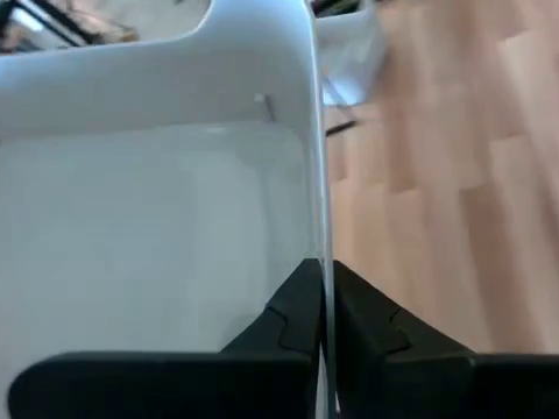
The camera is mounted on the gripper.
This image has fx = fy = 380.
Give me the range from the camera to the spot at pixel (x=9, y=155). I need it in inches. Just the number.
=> 8.2
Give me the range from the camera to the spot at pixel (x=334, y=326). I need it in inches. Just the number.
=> 3.4
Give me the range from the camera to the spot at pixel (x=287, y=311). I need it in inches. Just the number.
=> 2.9
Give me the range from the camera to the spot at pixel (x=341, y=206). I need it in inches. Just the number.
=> 20.5
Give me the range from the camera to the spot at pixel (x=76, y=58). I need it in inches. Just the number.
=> 6.7
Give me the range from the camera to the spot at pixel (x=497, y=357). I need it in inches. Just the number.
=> 1.4
